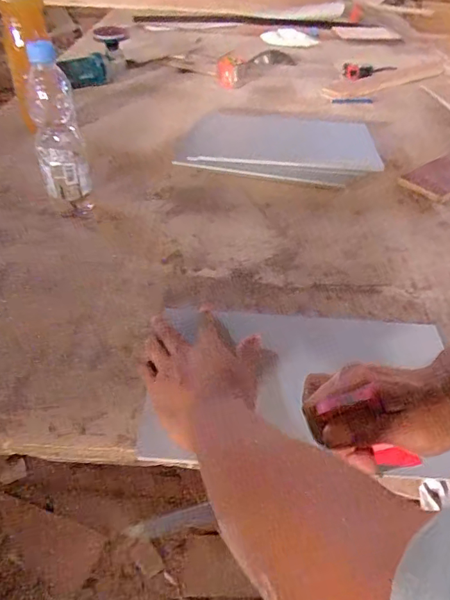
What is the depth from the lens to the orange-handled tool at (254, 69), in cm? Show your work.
Opposite edges: (216, 74), (295, 63)
True span parallel to the image plane ~ 22.7 cm
Span in the image = sqrt((295 - 216)**2 + (74 - 63)**2) = 80 px
Focal length ~ 450 px
Distance from the camera = focal length * true span / span in the image = 450 * 22.7 / 80 = 127.7 cm
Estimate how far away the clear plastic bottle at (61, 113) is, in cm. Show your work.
Opposite edges: (34, 40), (73, 204)
True span parallel to the image plane ~ 24.0 cm
Span in the image = sqrt((73 - 34)**2 + (204 - 40)**2) = 169 px
Distance from the camera = focal length * true span / span in the image = 450 * 24.0 / 169 = 63.9 cm
